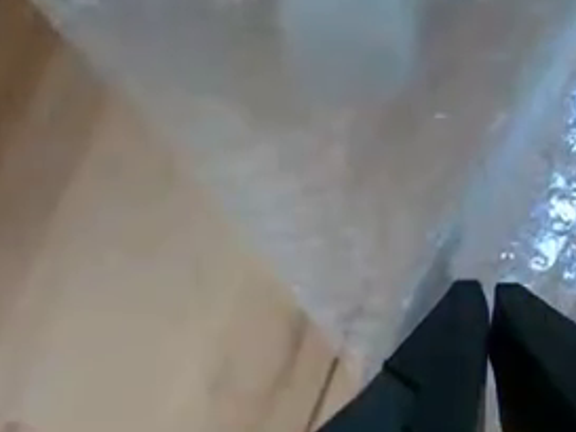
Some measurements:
Please tell me the depth of the surface at [553, 127] as seen from the camera. Tell me briefly. -> The surface at [553, 127] is at a depth of 17.4 centimeters.
For this image, determine the depth of the surface at [393, 401]. Answer in a sentence. -> The z-distance from the camera to the surface at [393, 401] is 6.6 centimeters.
Range to the surface at [247, 266]? Tell me briefly. -> The depth of the surface at [247, 266] is 19.4 centimeters.
Tell me the distance from the camera to the surface at [262, 133]. Answer in a sentence. -> The range from the camera to the surface at [262, 133] is 19.2 centimeters.
Compute the norm of the vector from the surface at [393, 401] to the surface at [262, 133]. Answer in a sentence. -> The estimated distance from the surface at [262, 133] to the surface at [393, 401] is 13.4 centimeters.
Checking: how far is the surface at [357, 32] from my camera right now? Answer in a sentence. -> The surface at [357, 32] lies at roughly 18.4 centimeters from the camera.
is the surface at [30, 20] further away than 10 centimeters from cam
Return a boolean. -> True
